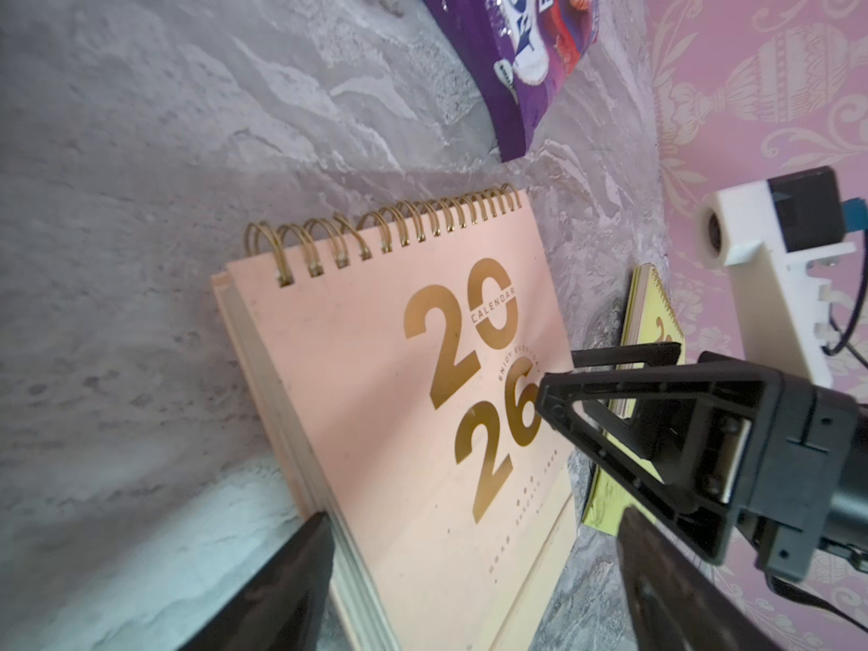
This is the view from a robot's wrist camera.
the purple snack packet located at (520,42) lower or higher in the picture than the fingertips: Higher.
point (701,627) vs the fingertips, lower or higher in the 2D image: Lower.
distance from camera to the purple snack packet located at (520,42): 17.0 cm.
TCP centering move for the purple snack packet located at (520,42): Right: 2.0 cm, up: 11.9 cm.
